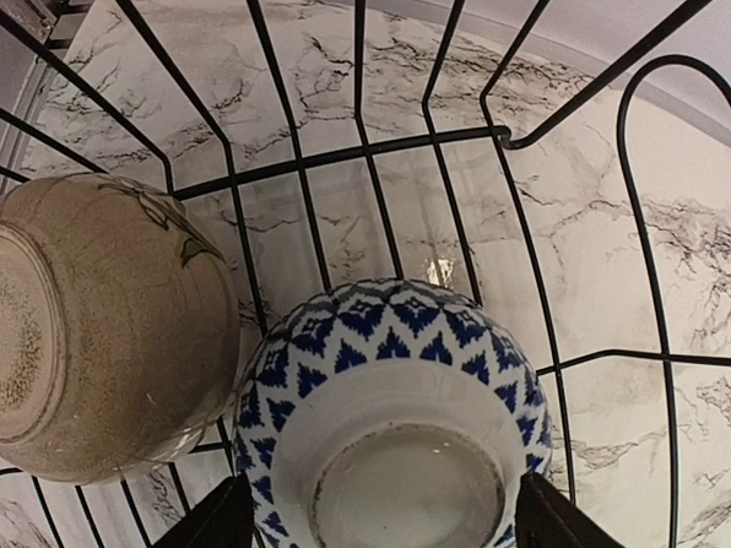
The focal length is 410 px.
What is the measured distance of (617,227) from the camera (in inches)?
7.11

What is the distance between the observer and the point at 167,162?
173 mm

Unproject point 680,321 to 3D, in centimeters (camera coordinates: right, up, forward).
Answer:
(17.0, -2.5, 17.8)

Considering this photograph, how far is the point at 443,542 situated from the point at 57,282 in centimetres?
11.6

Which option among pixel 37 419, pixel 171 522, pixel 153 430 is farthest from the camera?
pixel 171 522

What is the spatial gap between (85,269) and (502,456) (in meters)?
0.114

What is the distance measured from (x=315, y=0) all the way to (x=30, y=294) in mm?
190

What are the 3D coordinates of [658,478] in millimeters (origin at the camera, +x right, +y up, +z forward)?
(162, -113, 170)

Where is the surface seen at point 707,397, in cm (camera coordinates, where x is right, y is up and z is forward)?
(19.8, -7.1, 17.5)

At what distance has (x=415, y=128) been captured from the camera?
0.180 m

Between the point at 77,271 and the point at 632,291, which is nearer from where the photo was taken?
the point at 77,271

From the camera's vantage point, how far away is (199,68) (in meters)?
0.178

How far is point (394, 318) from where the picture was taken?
105 mm

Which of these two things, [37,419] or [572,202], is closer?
[37,419]

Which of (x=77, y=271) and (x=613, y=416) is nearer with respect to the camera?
(x=77, y=271)

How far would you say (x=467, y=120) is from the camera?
181 millimetres

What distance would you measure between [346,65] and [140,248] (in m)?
0.132

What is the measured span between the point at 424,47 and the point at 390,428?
178 millimetres

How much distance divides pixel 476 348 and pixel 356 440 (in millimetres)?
39

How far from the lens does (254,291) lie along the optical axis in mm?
170

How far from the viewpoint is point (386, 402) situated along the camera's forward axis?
91mm

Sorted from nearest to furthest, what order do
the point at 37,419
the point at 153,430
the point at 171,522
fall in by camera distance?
1. the point at 37,419
2. the point at 153,430
3. the point at 171,522

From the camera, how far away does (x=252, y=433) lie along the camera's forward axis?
10.4 cm
